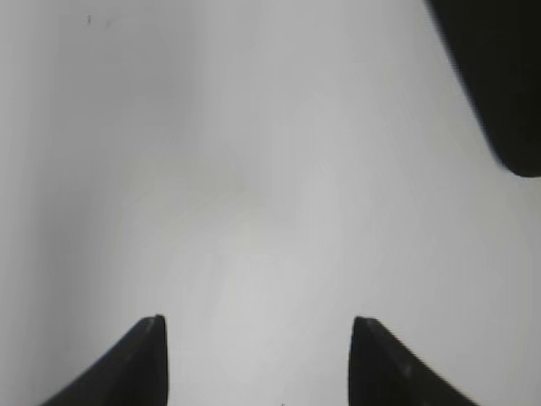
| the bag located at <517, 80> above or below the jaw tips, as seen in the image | above |
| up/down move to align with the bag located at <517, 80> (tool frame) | 2.0 in up |
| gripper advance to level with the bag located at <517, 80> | 6.4 in |
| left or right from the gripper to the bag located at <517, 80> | right |
